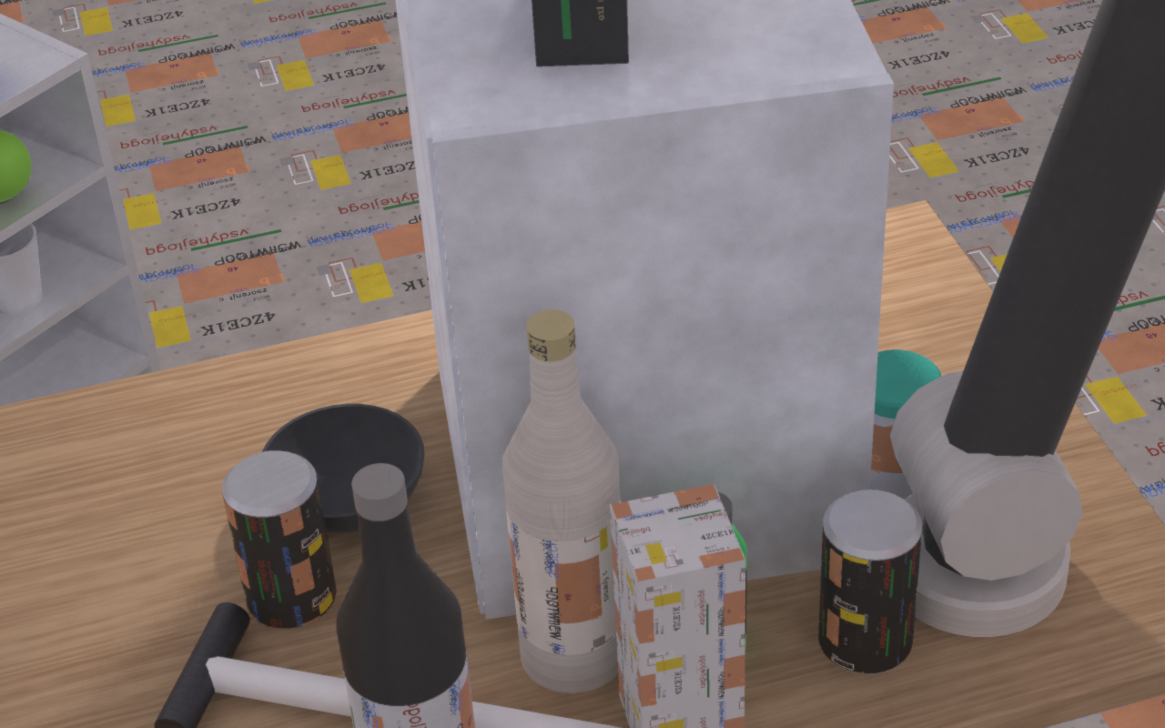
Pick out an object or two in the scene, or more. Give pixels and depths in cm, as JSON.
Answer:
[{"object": "box", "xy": [679, 611], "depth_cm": 132.0}, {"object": "bottle", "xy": [562, 520], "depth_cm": 136.2}]

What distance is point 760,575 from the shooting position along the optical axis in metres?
1.544

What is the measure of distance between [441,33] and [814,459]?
395mm

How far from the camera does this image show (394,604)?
1239mm

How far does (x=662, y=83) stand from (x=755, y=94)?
5.9 cm

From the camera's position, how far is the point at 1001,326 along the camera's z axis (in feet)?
4.511

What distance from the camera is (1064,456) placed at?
5.346 feet

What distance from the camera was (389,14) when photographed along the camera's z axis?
3.698 metres

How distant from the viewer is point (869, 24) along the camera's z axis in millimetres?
3602

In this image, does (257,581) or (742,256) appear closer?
(742,256)

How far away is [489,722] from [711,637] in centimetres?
18.0

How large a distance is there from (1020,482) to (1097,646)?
0.156 metres

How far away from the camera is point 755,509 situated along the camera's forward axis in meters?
1.499

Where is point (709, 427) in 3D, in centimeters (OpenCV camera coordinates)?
(8.7, 4.3, 144.1)

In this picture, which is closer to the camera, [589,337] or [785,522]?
[589,337]

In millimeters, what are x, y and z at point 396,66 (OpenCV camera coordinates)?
(-314, -501, 3567)

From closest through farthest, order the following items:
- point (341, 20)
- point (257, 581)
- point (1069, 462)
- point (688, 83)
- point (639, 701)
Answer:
point (688, 83)
point (639, 701)
point (257, 581)
point (1069, 462)
point (341, 20)

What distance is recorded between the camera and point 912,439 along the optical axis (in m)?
1.474
